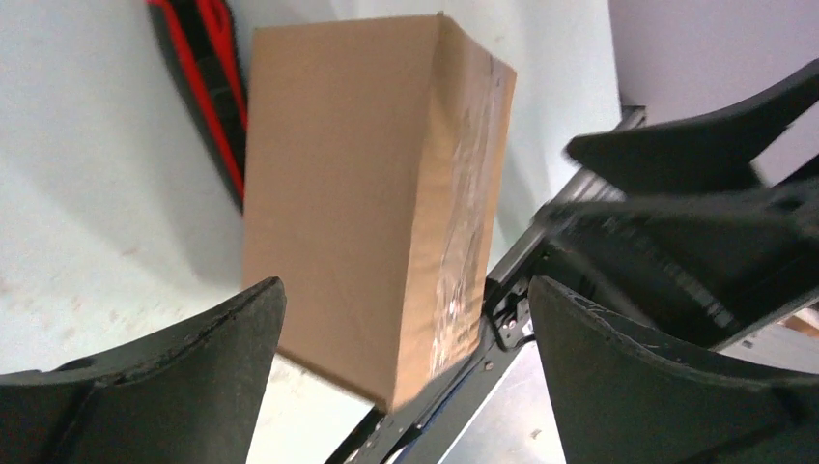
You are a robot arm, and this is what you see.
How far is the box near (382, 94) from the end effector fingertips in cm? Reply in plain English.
Around 8.3 centimetres, I'd say.

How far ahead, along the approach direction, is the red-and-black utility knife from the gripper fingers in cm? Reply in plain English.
The red-and-black utility knife is 12.5 centimetres ahead.

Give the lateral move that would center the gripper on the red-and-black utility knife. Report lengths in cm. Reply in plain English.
Probably 10.4 centimetres to the left.

